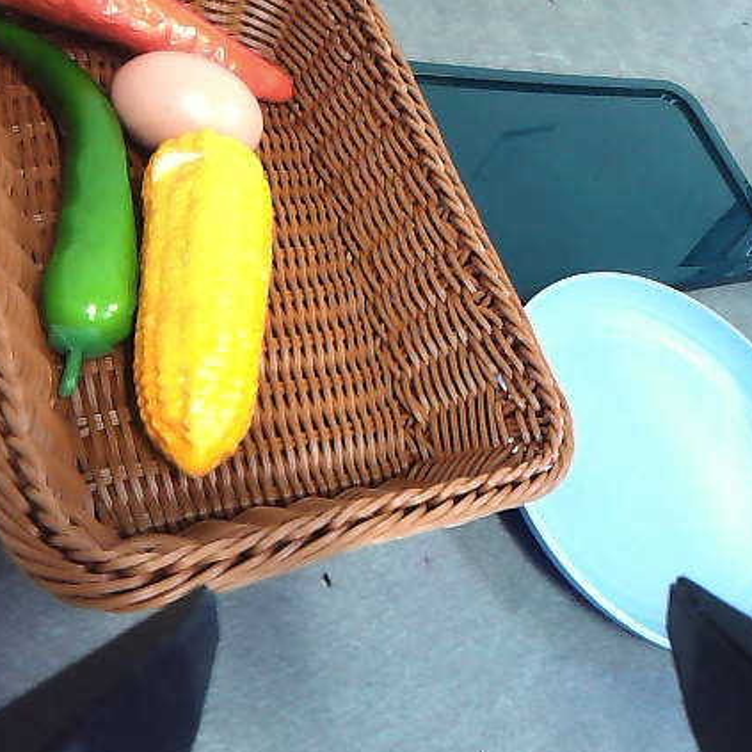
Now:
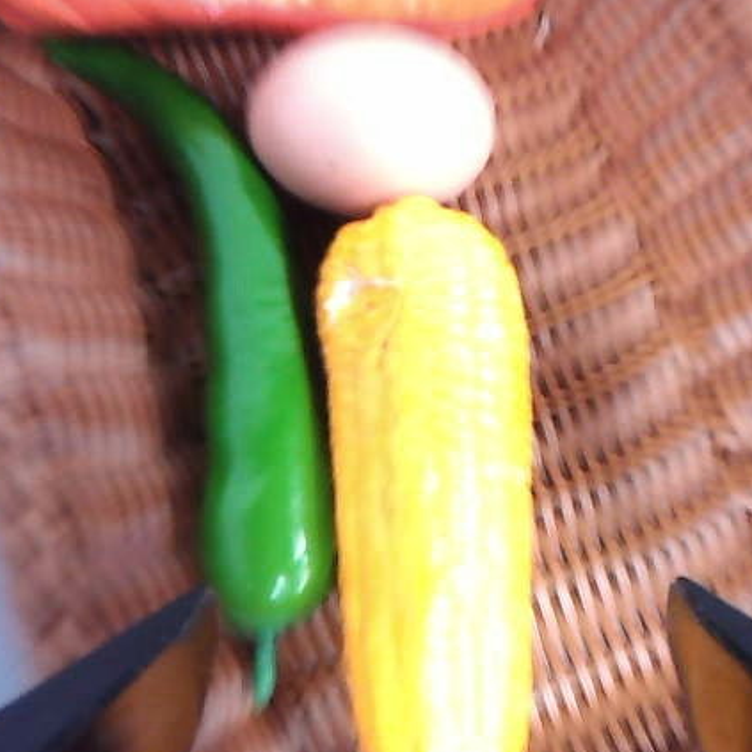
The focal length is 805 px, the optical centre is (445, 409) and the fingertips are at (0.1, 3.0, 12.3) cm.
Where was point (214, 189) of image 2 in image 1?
[83, 107]
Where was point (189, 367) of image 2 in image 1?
[36, 221]
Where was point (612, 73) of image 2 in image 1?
[329, 143]
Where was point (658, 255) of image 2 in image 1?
[349, 235]
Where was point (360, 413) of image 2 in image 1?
[168, 221]
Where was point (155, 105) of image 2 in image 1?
[48, 64]
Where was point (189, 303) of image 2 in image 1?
[42, 185]
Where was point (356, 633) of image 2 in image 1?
[150, 332]
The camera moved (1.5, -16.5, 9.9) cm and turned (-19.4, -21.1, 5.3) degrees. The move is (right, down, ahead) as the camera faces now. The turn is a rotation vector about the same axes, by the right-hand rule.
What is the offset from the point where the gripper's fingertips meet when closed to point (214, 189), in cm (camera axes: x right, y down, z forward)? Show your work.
In image 1: (83, 107)
Lens distortion: small
With the camera's turn undone = (83, 107) rotated by (19.4, 21.1, -5.3) degrees = (326, -182)
Parallax in y = -182 - 189 = -371 px
Pixels from centre = -182 - 409 = -591 px
Depth = (focal length × move down - pixels from centre × move ahead) / parallax = (805 × (-16.5) - (-591) × 9.9) / (-371) = (-13282.5 - (-5850.9)) / (-371) = -7431.6 / (-371) = 20.0 cm
Right of the camera = (x - centre x) × depth / focal length = (214 - 445) × 20.0 / 805 = -5.7 cm
Down from the camera = (y - centre y) × depth / focal length = (189 - 409) × 20.0 / 805 = -5.5 cm
From the fingertips = (right, down, depth) - fingertips = (-5.7, -5.5, 20.0) - (0.1, 3.0, 12.3) = (-5.8, -8.5, 7.7) cm
Between the fingers? no
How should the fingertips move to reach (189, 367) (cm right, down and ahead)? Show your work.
In image 1: (36, 221)
Lens distortion: small
With the camera's turn undone = (36, 221) rotated by (19.4, 21.1, -5.3) degrees = (307, -34)
Parallax in y = -34 - 367 = -401 px
Pixels from centre = -34 - 409 = -443 px
Depth = (focal length × move down - pixels from centre × move ahead) / parallax = (805 × (-16.5) - (-443) × 9.9) / (-401) = (-13282.5 - (-4385.7)) / (-401) = -8896.8 / (-401) = 22.2 cm
Right of the camera = (x - centre x) × depth / focal length = (189 - 445) × 22.2 / 805 = -7.1 cm
Down from the camera = (y - centre y) × depth / focal length = (367 - 409) × 22.2 / 805 = -1.2 cm
From the fingertips = (right, down, depth) - fingertips = (-7.1, -1.2, 22.2) - (0.1, 3.0, 12.3) = (-7.2, -4.2, 9.9) cm
Between the fingers? no
